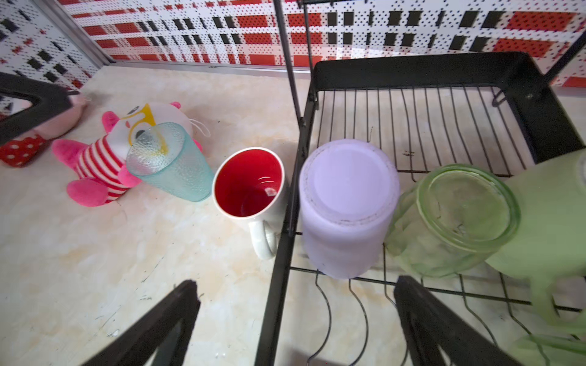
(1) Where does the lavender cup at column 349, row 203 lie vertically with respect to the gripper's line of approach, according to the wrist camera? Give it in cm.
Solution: 2.2 cm up.
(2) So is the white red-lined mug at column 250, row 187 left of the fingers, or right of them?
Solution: Left.
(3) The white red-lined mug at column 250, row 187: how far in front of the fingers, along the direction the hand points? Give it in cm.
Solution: ~18.3 cm.
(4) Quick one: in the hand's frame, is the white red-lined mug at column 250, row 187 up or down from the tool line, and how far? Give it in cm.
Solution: 4.5 cm down.
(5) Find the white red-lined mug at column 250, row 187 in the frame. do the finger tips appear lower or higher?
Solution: Lower.
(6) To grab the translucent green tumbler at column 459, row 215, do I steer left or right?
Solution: Right.
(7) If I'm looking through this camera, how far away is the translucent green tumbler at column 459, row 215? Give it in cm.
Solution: ~15.0 cm.
